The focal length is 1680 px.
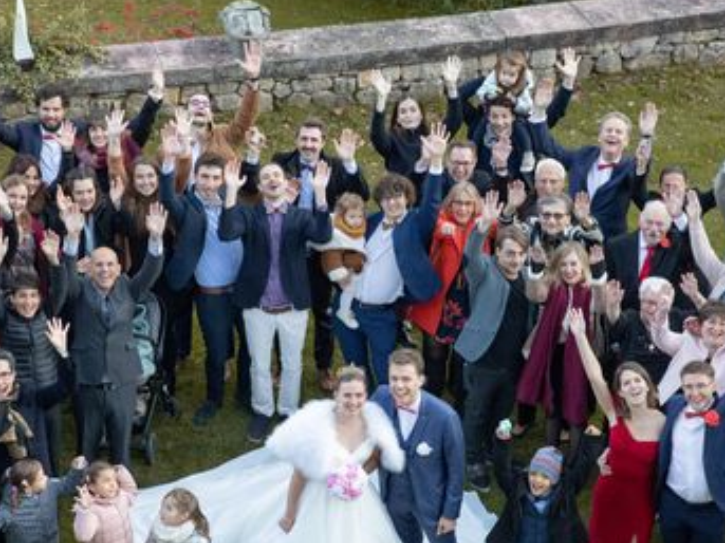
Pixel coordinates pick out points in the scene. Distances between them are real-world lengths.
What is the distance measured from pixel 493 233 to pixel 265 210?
1.37 meters

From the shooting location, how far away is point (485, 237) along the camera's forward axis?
387 inches

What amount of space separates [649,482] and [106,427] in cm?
313

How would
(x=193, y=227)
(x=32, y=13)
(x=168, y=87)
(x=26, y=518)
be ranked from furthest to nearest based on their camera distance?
(x=32, y=13)
(x=168, y=87)
(x=193, y=227)
(x=26, y=518)

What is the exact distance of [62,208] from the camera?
9.52 m

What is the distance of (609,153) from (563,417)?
186cm

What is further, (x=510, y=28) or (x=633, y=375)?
(x=510, y=28)

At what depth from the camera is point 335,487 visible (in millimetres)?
8154

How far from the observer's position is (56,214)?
10.1 metres

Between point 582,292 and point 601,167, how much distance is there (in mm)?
1618

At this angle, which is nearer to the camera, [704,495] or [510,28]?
[704,495]

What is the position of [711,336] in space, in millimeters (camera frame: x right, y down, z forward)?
(1839, 346, 8901)

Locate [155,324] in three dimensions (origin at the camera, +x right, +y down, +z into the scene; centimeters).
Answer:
(-124, 32, 1003)

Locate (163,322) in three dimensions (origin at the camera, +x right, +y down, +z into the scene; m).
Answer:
(-1.23, 0.31, 10.41)

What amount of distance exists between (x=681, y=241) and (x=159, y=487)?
3.40 m

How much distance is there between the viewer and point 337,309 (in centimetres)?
1043

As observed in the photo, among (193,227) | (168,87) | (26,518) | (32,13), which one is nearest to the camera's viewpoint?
(26,518)

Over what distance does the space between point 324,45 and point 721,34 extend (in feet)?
12.1

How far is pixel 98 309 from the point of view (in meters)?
9.36

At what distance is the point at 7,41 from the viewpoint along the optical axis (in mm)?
13254

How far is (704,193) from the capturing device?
36.4 ft

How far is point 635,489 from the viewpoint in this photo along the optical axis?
8.51 metres
